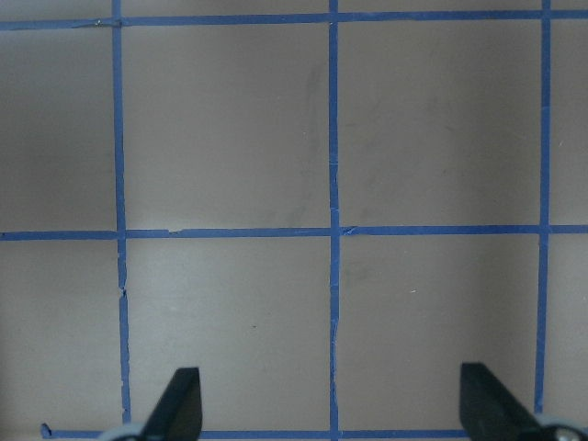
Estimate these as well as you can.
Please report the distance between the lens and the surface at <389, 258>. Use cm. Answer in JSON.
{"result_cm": 48.5}
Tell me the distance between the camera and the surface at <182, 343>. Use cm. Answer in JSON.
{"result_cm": 49.3}
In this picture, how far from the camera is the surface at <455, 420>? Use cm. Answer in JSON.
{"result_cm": 49.3}
